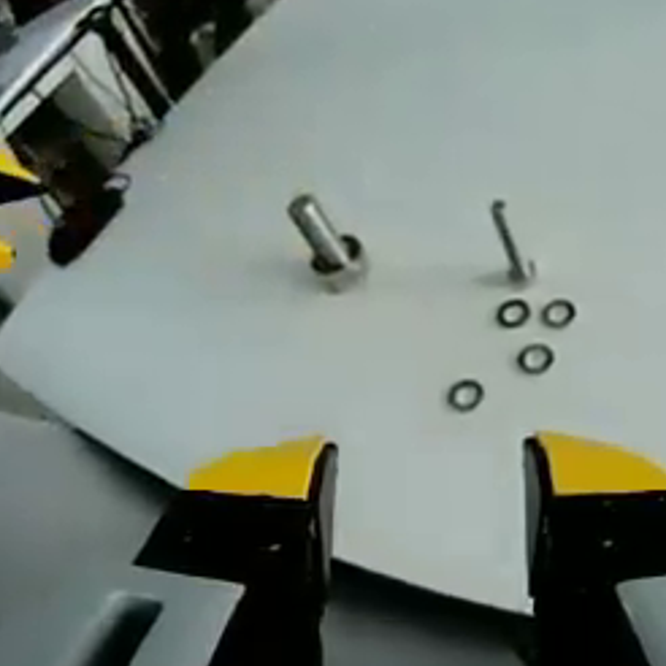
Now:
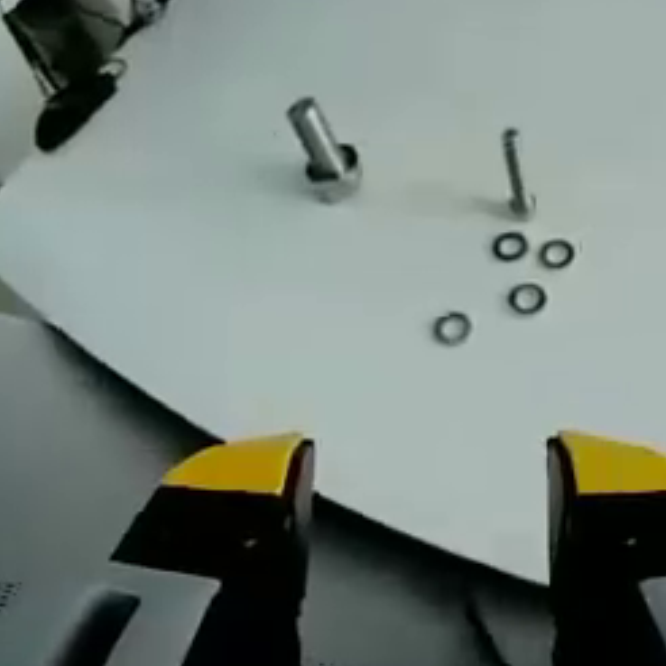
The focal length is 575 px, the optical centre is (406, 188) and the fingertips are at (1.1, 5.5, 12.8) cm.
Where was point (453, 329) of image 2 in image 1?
[466, 397]
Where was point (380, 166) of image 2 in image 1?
[382, 253]
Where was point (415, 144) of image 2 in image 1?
[413, 227]
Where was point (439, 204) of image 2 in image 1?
[441, 281]
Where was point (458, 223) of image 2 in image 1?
[461, 297]
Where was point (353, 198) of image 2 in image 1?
[359, 286]
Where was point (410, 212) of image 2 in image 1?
[413, 292]
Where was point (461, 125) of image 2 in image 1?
[455, 203]
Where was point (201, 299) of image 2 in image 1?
[221, 393]
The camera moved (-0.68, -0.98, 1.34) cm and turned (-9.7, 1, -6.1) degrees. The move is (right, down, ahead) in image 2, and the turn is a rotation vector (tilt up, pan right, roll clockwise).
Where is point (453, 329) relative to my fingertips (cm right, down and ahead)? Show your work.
Same point in image 1: (466, 397)
Lens distortion: too large to triangulate
Estimated depth: about 27.5 cm
Right of the camera: about 2.3 cm
Down from the camera: about 6.9 cm
From the fingertips = (right, down, depth) - fingertips = (2.3, 6.9, 27.5) - (1.1, 5.5, 12.8) = (1.2, 1.4, 14.7) cm
Between the fingers? no
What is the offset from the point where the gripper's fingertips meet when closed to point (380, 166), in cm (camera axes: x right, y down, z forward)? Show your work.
Same point in image 1: (382, 253)
Lens distortion: small
Without the rotation = (382, 253) rotated by (9.7, -1, 6.1) degrees = (370, 152)
Disparity in y = 152 - 166 = -14 px
Pixels from centre = 152 - 188 = -36 px
Depth = (focal length * move down - pixels from centre * move ahead) / disparity = (575 * (-0.98) - (-36) * 1.34) / (-14) = (-563.5 - (-48.24)) / (-14) = -515.26 / (-14) = 36.8 cm
Right of the camera = (x - centre x) * depth / focal length = (380 - 406) * 36.8 / 575 = -1.7 cm
Down from the camera = (y - centre y) * depth / focal length = (166 - 188) * 36.8 / 575 = -1.4 cm
From the fingertips = (right, down, depth) - fingertips = (-1.7, -1.4, 36.8) - (1.1, 5.5, 12.8) = (-2.8, -6.9, 24.0) cm
Between the fingers? no
